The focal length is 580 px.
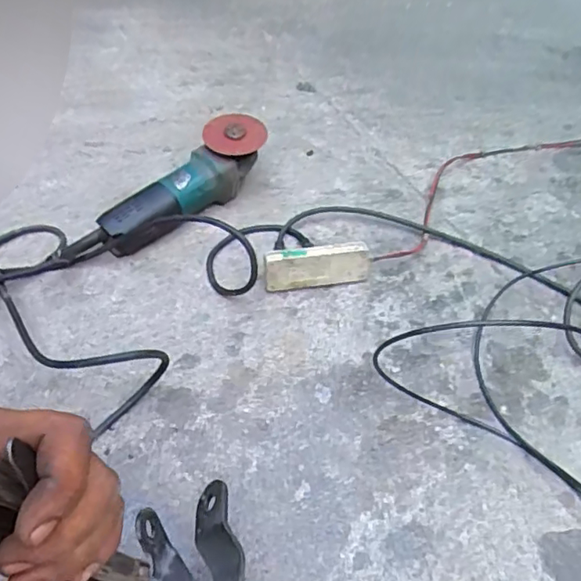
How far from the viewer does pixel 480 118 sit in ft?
3.503

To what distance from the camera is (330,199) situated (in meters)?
0.867

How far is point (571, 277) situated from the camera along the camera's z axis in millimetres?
792

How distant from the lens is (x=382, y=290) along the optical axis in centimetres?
75.5

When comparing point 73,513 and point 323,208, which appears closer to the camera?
point 73,513

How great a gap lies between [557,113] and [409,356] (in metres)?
0.675

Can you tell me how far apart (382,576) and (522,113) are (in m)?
0.873

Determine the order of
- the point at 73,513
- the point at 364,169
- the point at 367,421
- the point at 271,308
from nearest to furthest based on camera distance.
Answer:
the point at 73,513 < the point at 367,421 < the point at 271,308 < the point at 364,169

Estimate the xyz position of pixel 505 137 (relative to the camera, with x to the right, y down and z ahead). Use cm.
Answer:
(39.4, -28.1, 105.9)

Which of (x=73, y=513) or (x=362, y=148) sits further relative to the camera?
(x=362, y=148)

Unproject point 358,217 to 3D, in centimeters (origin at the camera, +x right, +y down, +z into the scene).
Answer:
(9.7, -10.5, 83.0)

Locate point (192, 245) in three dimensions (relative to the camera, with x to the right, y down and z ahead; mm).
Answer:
(-134, -61, 786)

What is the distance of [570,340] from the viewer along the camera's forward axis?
0.730 m

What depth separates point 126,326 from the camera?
68.4 centimetres

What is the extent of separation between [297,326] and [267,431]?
0.147 m

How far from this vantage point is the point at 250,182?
87.4cm

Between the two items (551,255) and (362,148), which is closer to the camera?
(551,255)

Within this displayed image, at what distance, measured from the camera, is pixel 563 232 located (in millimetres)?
879

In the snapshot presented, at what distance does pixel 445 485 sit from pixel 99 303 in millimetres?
447

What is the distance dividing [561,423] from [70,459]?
0.586 metres

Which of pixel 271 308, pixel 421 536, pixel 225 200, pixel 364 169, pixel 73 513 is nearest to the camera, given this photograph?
pixel 73 513

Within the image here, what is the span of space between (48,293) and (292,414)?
33.8 centimetres

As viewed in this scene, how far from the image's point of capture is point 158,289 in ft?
2.389
